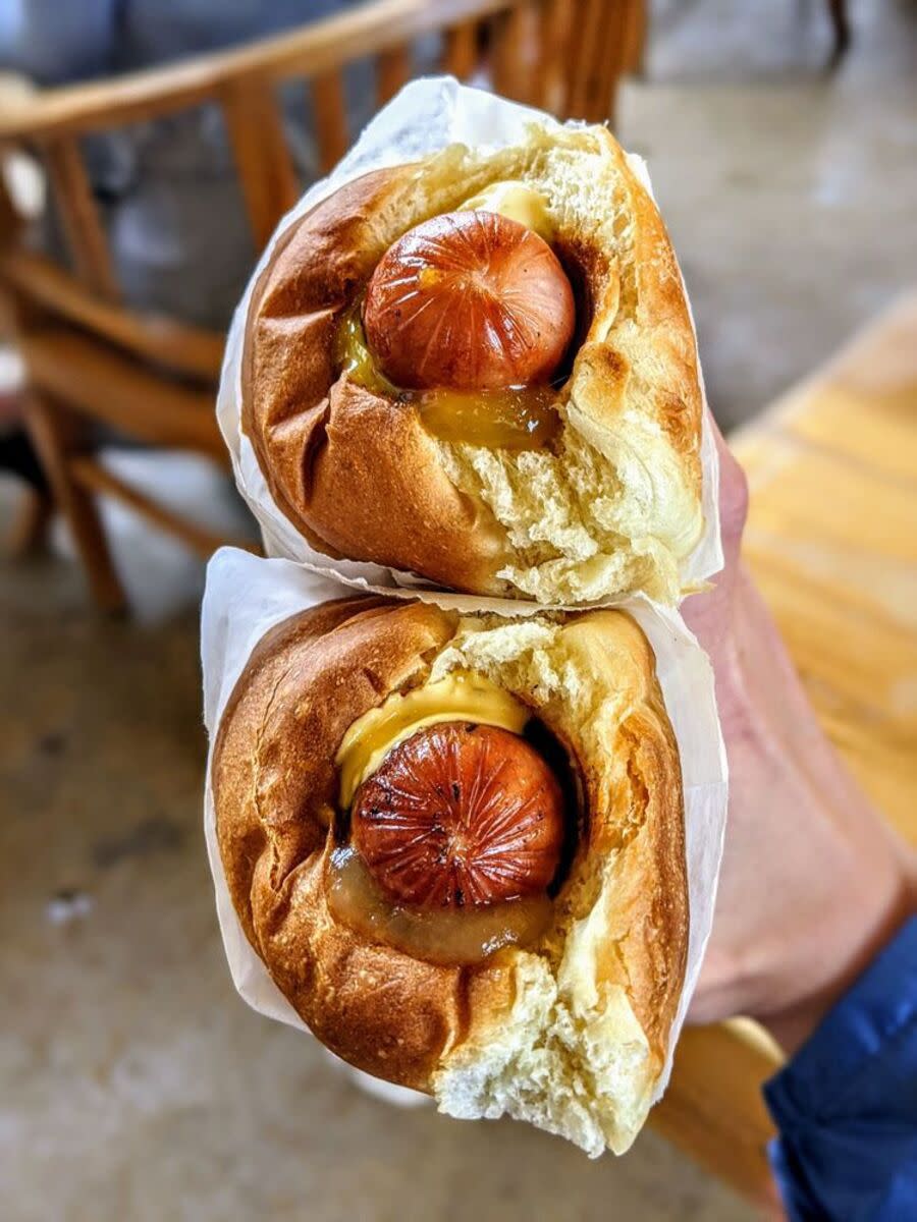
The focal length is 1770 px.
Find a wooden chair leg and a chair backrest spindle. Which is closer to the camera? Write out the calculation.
Wooden chair leg: pixel (74, 497), depth ≈ 257.3 cm
Chair backrest spindle: pixel (259, 154), depth ≈ 184.3 cm
Comparison: 184.3 < 257.3
Answer: chair backrest spindle
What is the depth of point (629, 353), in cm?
94.3
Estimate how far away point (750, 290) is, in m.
3.577
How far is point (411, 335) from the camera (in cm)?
94.8
